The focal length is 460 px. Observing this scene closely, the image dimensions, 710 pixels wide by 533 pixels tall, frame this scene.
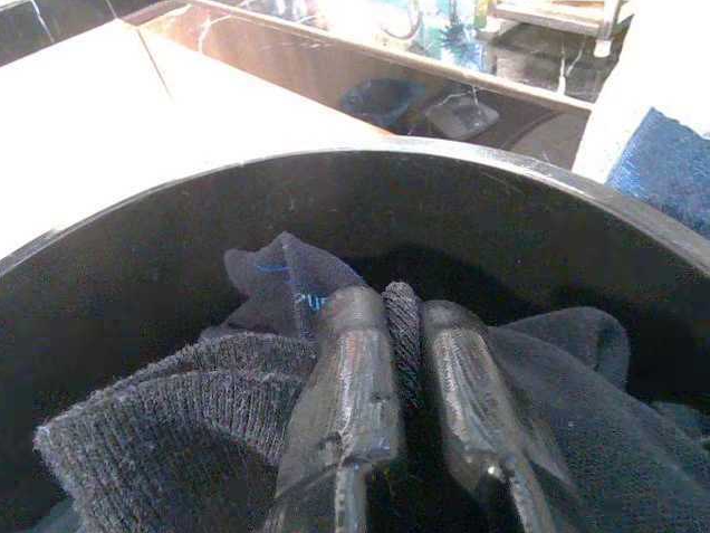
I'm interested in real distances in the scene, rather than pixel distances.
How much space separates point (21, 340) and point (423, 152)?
19.5cm

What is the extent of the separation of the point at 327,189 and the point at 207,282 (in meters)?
0.09

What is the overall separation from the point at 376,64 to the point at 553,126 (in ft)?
0.71

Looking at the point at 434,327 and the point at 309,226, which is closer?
the point at 434,327

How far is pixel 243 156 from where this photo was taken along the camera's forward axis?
219mm

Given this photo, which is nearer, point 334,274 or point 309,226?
point 334,274

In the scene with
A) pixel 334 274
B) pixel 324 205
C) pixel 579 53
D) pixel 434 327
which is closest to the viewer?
pixel 434 327

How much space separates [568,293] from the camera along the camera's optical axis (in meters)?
0.18

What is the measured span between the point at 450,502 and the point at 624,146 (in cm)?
24.9

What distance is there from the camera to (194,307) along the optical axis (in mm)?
251

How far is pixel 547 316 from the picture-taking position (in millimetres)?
127

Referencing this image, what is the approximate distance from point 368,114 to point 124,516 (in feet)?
1.80

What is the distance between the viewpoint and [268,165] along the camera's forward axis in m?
0.22

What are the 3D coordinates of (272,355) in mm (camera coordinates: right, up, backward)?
(-17, -18, -92)

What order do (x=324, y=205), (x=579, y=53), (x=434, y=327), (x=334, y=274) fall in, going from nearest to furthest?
(x=434, y=327)
(x=334, y=274)
(x=324, y=205)
(x=579, y=53)

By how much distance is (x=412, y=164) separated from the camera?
0.654 feet

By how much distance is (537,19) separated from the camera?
1.407 feet

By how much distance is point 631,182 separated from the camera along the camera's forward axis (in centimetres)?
25.0

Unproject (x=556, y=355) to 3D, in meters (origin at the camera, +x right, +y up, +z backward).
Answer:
(0.048, -0.021, -0.109)

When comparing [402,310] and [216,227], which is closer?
[402,310]

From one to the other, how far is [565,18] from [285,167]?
0.34m

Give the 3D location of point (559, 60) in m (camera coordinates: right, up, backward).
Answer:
(0.177, 0.178, -0.392)

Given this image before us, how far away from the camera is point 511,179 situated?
177mm
